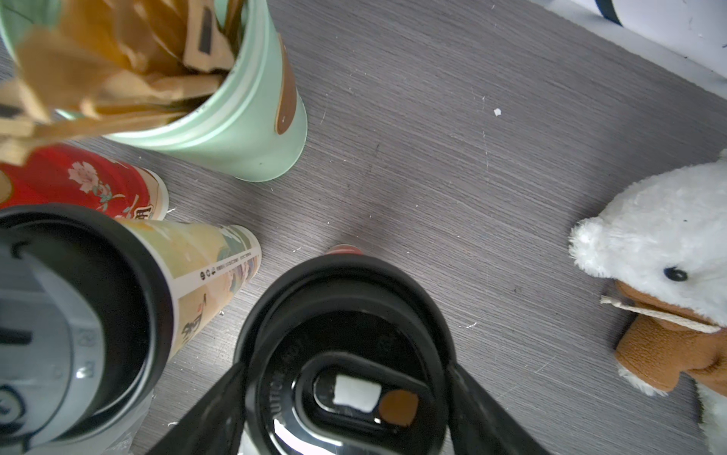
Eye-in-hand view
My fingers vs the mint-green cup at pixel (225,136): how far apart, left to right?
Left: 2.6 in

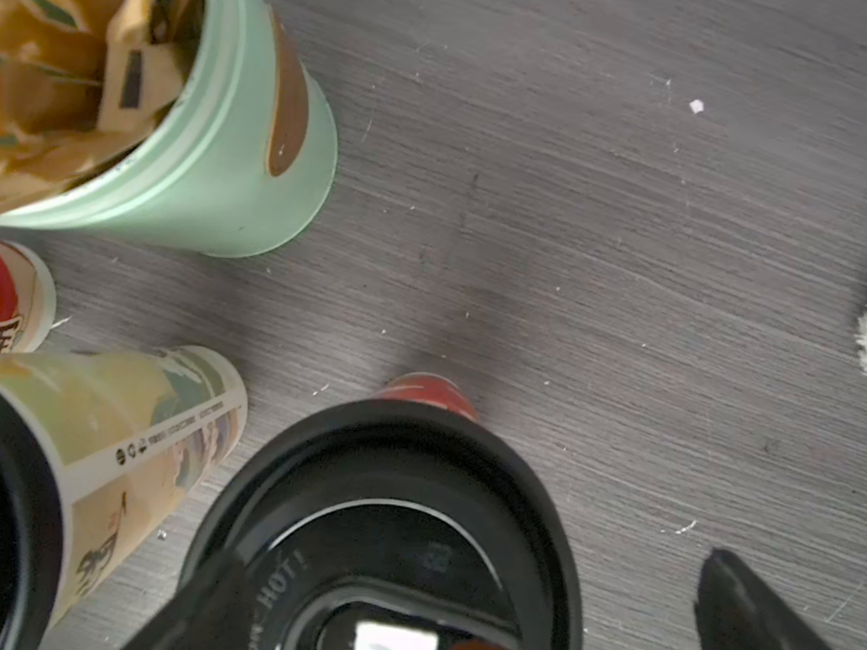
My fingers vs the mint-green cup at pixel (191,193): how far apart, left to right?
Left: 3.5 in

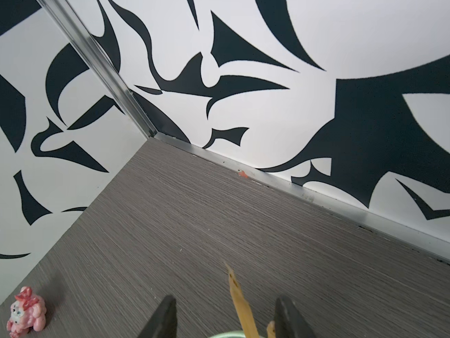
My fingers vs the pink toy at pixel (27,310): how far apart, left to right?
Left: 12.7 in

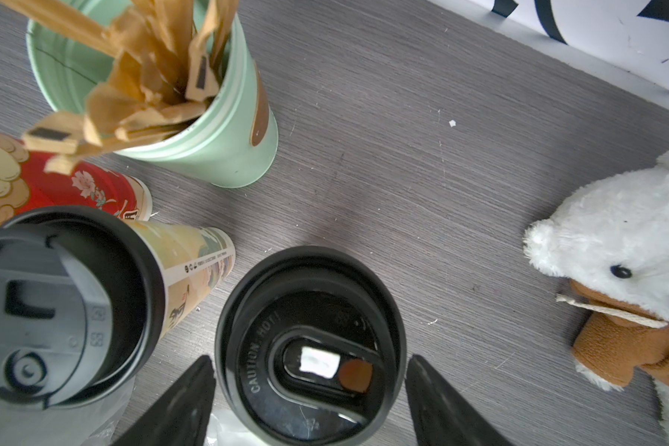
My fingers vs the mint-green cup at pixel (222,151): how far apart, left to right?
Left: 2.5 in

